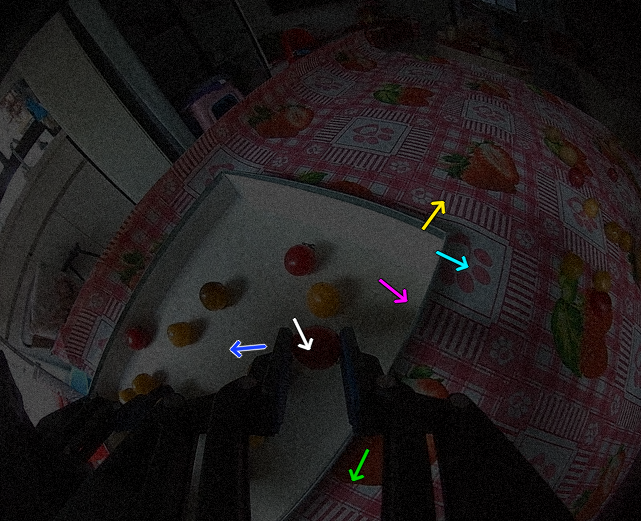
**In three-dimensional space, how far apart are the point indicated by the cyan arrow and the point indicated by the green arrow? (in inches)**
I get 6.3 inches.

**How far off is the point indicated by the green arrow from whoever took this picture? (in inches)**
Maybe 4.3 inches.

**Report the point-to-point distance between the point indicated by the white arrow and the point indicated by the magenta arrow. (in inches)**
~2.9 inches

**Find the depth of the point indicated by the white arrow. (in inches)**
Close to 4.4 inches.

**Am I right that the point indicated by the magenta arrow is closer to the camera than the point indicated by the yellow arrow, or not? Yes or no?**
yes

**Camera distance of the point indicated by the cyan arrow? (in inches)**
Around 5.8 inches.

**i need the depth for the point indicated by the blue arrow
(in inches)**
6.5 inches.

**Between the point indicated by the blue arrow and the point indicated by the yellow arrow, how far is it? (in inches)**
I'd say 7.8 inches.

